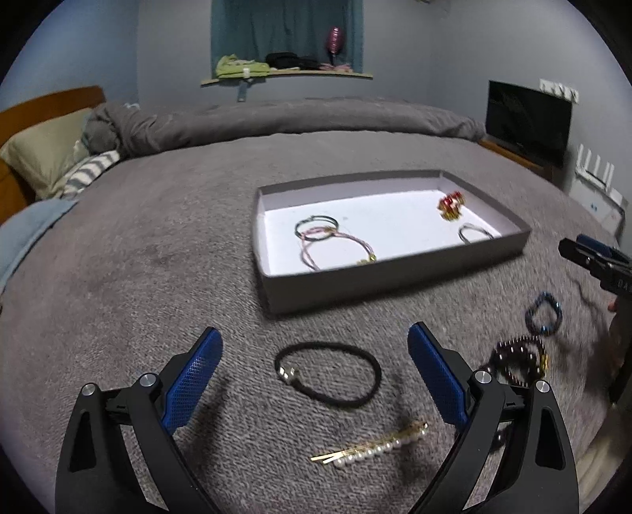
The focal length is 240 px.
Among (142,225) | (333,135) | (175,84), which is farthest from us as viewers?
(175,84)

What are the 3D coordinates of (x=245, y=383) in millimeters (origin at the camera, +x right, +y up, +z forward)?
(-41, -71, 126)

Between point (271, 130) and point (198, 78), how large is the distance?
5.642ft

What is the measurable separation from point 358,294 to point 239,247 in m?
0.14

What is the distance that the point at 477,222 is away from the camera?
0.895 ft

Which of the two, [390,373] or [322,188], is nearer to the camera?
[390,373]

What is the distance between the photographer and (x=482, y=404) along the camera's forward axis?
0.171 feet

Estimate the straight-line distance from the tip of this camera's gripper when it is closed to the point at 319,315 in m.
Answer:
0.04

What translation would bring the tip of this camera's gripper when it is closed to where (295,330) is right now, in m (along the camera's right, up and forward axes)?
(-0.014, -0.012, 0.029)

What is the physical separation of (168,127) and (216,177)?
1.806 feet

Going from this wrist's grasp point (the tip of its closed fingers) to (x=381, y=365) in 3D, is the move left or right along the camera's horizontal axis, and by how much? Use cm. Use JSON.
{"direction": "right", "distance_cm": 4.0}

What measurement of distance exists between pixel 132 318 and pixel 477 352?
273 mm

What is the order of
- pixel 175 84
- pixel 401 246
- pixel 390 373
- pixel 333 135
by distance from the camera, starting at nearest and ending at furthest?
pixel 390 373 → pixel 401 246 → pixel 333 135 → pixel 175 84

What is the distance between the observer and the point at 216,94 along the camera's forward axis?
1.70 meters

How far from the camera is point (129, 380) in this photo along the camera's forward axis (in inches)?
4.42

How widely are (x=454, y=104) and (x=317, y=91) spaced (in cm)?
130.4

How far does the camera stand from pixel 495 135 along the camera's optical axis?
122.0 centimetres

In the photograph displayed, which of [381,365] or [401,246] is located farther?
[401,246]

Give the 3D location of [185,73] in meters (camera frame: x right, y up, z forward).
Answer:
(-1.184, 1.704, 1.478)

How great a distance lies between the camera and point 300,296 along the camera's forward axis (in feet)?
0.54

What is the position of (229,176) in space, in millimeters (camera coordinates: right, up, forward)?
(-169, 165, 434)

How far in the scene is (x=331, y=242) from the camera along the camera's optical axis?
247 mm

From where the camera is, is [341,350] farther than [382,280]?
No

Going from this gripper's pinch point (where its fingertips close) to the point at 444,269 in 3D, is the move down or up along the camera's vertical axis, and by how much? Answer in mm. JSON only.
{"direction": "up", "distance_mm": 28}

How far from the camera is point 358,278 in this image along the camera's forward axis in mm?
165

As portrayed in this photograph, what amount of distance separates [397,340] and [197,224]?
0.27 metres

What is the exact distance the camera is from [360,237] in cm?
25.3
